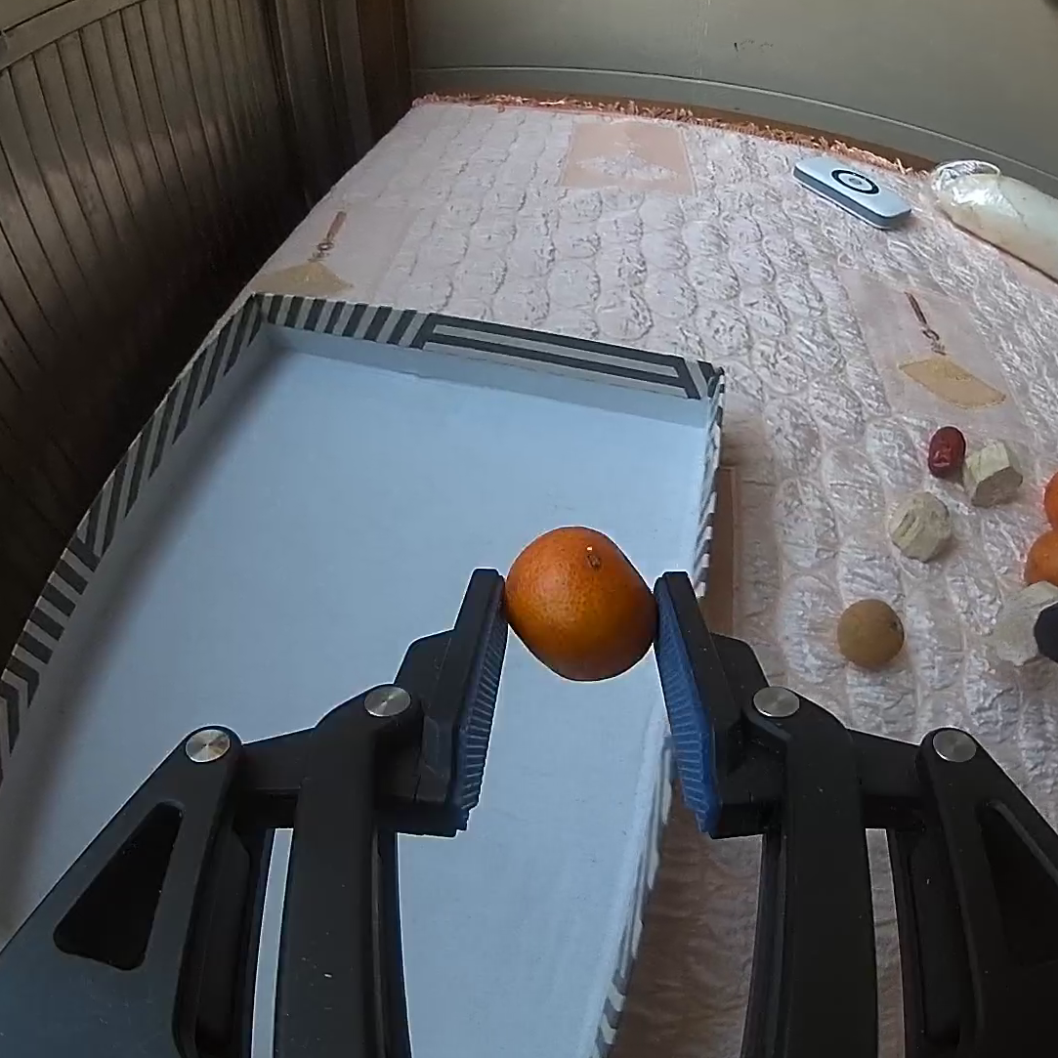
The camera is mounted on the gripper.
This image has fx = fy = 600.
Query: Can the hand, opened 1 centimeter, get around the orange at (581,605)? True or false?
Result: False.
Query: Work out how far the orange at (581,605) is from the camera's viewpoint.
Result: Its depth is about 10.5 centimeters.
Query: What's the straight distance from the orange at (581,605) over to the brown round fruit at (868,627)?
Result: Roughly 13.3 centimeters in a straight line.
